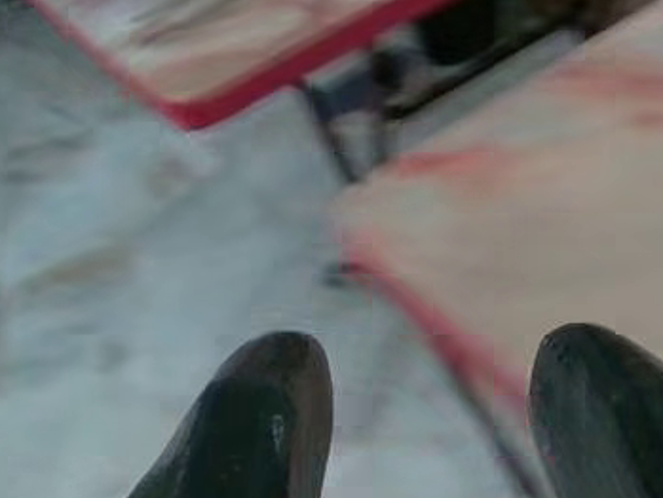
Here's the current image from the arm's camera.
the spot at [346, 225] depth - 26.4cm.
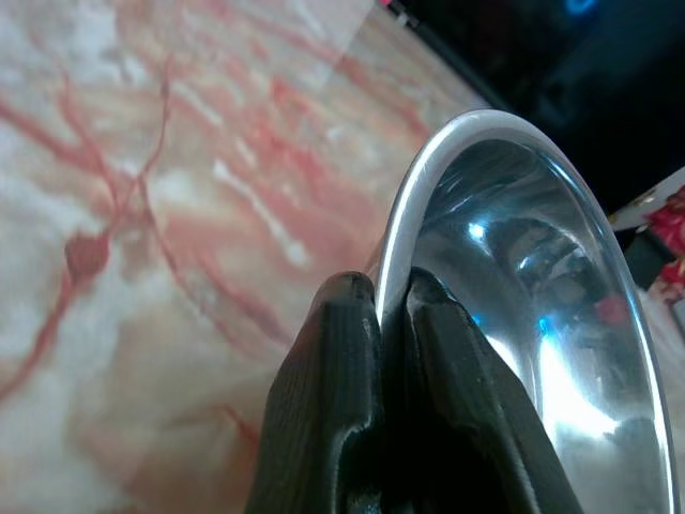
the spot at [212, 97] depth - 27.0cm.
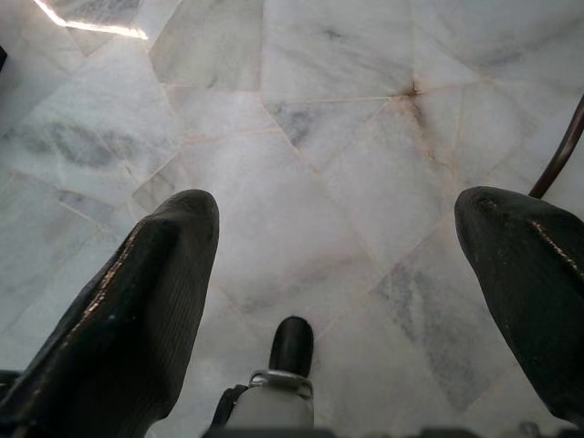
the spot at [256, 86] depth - 78.2cm.
